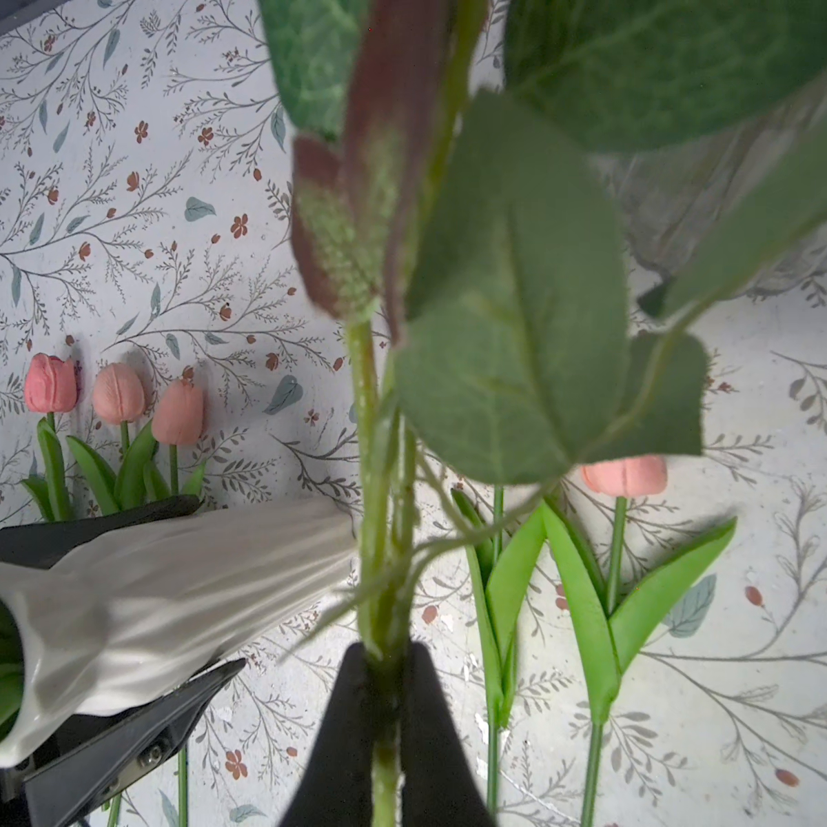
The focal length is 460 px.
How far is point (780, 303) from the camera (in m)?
0.21
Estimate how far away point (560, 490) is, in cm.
24.5
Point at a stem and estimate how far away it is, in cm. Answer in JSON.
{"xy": [622, 504], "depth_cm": 22.1}
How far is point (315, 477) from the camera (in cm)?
30.4
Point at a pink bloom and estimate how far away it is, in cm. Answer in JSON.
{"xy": [48, 386], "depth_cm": 37.3}
